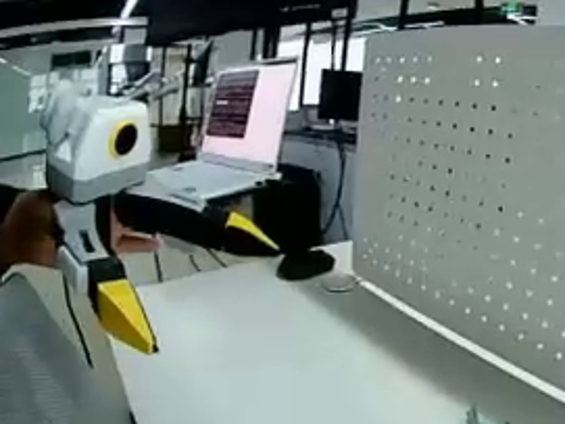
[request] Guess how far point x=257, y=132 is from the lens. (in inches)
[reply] 37.4 in.
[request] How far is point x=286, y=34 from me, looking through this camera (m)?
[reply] 6.665 m.
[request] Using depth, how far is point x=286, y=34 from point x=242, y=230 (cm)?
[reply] 691.9 cm.
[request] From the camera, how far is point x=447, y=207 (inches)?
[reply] 18.9 in.
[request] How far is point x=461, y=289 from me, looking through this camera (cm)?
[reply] 47.1 cm.
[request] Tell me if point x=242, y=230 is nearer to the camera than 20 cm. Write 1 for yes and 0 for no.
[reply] 0
